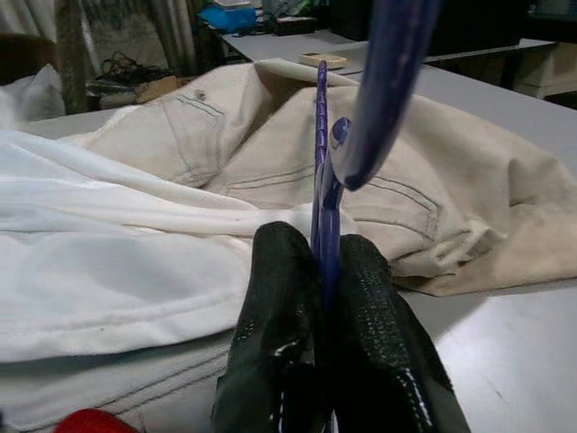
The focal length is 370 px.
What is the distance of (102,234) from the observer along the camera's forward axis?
147 millimetres

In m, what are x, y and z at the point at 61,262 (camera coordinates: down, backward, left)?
(0.018, -0.142, 0.088)

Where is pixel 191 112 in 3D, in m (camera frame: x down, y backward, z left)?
(-0.087, -0.311, 0.083)

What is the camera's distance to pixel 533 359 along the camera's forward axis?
0.677 feet

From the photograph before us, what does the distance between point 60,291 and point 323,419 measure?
4.70 inches

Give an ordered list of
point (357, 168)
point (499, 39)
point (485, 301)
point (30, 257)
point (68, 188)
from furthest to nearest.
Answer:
point (499, 39), point (485, 301), point (68, 188), point (30, 257), point (357, 168)

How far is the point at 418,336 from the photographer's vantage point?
2.48 inches

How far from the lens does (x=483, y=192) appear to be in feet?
0.807

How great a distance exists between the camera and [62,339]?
128 mm

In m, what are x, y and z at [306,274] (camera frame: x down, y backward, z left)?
(0.011, -0.072, -0.003)

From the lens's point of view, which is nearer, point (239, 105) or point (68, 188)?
point (68, 188)

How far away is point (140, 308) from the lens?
140 mm

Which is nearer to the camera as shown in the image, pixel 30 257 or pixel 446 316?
pixel 30 257

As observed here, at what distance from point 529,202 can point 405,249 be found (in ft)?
0.502

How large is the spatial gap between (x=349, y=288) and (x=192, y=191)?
0.165 metres

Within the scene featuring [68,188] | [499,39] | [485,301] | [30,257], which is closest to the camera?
[30,257]

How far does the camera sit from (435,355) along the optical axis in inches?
2.43

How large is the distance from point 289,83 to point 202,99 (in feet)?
0.262

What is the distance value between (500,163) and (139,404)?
0.810 feet

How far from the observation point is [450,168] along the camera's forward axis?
247 mm

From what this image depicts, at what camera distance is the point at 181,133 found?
0.929 ft

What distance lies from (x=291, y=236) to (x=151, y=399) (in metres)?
0.112

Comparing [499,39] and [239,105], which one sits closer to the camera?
[239,105]
